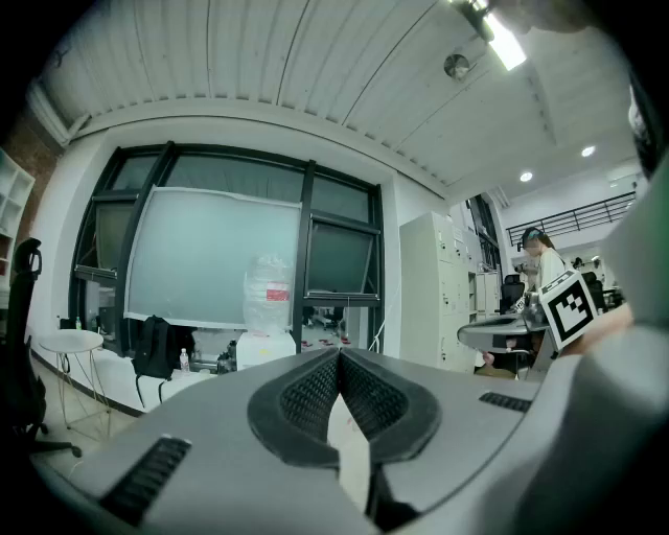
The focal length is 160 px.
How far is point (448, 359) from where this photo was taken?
3.449ft

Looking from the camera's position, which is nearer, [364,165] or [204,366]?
[204,366]

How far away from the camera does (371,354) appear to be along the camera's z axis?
94mm

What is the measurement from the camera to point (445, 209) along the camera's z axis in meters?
2.17

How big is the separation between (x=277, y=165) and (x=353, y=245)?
4.184 feet

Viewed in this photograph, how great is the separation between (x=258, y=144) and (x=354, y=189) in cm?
126.8

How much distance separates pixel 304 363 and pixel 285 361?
1.3cm

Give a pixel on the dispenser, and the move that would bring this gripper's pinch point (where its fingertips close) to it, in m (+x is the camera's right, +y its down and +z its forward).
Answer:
(263, 333), offset (-0.391, 0.290, 0.642)

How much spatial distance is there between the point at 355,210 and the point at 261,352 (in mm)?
1782

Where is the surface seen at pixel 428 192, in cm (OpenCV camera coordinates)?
(134.0, -112.1, 201.1)

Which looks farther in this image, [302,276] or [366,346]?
[366,346]

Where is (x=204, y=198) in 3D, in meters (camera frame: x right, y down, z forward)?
(-1.260, -0.673, 1.165)

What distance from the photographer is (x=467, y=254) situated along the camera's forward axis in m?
1.38

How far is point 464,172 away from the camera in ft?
5.85

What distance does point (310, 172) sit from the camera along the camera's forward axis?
5.195ft

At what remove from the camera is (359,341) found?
1.86m

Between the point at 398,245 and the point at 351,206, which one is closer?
the point at 398,245

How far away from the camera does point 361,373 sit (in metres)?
0.08
